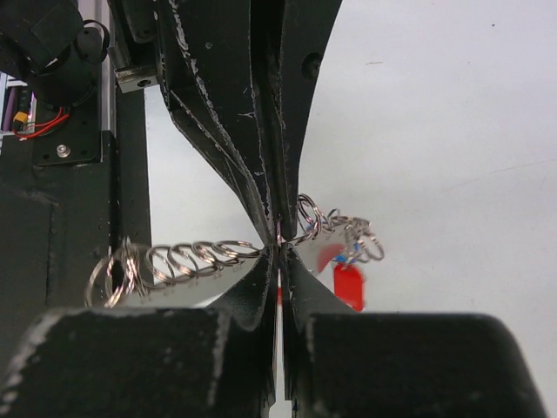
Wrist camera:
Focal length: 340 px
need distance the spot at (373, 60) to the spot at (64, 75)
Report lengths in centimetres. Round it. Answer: roughly 39 cm
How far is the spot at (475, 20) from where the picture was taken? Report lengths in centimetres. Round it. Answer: roughly 54 cm
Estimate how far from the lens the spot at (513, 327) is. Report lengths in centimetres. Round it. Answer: roughly 37 cm
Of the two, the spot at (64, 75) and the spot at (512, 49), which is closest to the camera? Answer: the spot at (64, 75)
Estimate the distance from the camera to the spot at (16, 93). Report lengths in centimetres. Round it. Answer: roughly 41 cm
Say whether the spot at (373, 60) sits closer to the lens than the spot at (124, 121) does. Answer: no
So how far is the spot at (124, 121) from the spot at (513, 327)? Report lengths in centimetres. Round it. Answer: roughly 51 cm
